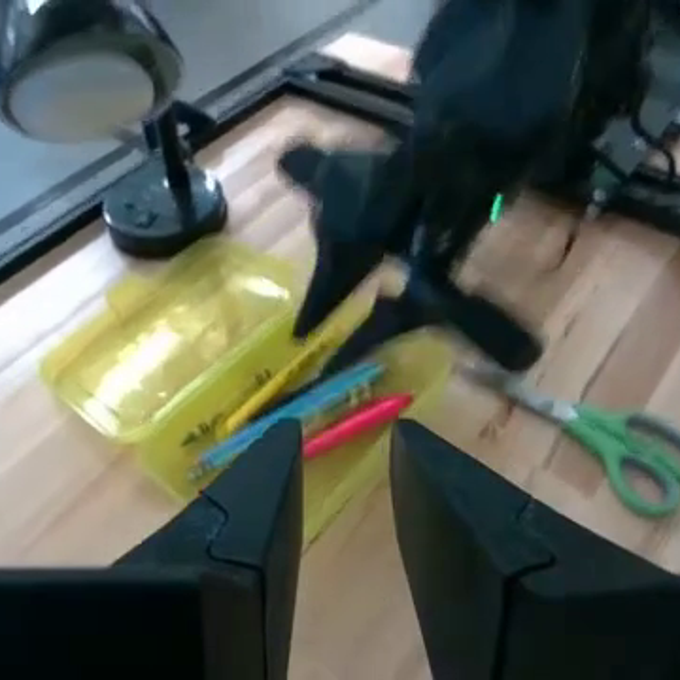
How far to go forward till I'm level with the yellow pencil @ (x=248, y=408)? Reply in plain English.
In the pointing direction, the distance still to close between the jaws and the yellow pencil @ (x=248, y=408) is 34 cm.
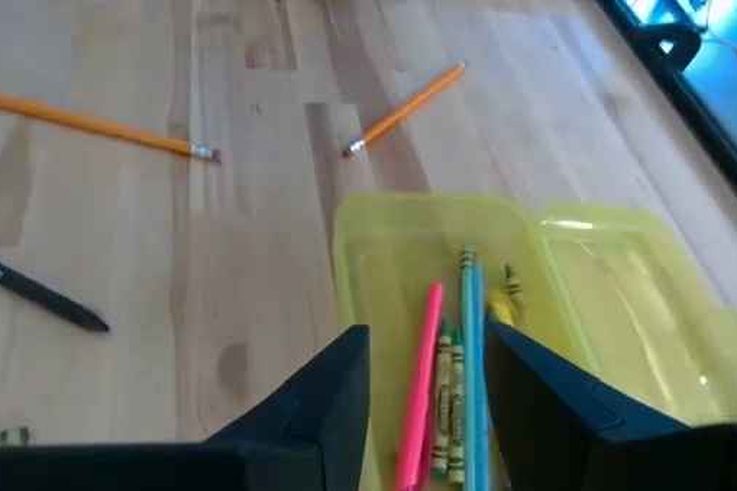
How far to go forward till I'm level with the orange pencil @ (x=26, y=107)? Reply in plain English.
In the pointing direction, the distance still to close between the jaws and the orange pencil @ (x=26, y=107) is 24 cm.
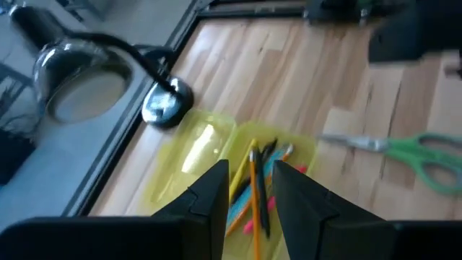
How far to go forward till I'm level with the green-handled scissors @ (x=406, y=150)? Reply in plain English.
In the pointing direction, the distance still to close between the jaws and the green-handled scissors @ (x=406, y=150) is 20 cm.
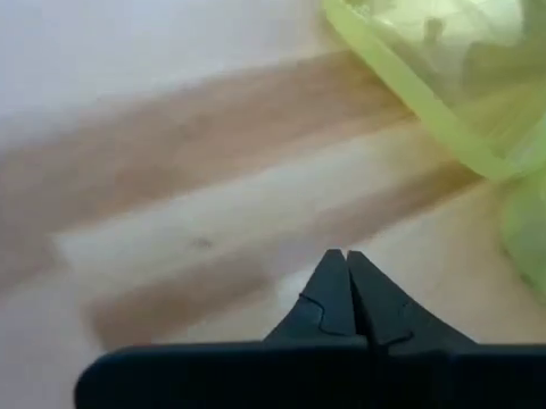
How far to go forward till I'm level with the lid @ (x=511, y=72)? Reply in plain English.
In the pointing direction, the distance still to close between the jaws and the lid @ (x=511, y=72) is 17 cm.
